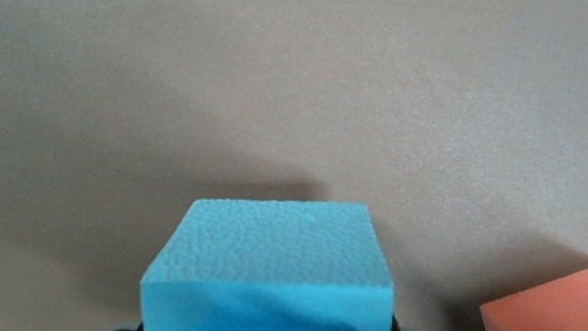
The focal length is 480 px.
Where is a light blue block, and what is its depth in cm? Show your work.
Location: (267, 296)
Opposite edges: (142, 311), (391, 311)
Span in pixels = 391 - 142 = 249 px
True span ≈ 5.9 cm
Distance from the camera = focal length * true span / span in pixels = 480 * 5.9 / 249 = 11.4 cm
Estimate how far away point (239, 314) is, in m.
0.112
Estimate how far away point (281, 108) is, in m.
0.183
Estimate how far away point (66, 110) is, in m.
0.177
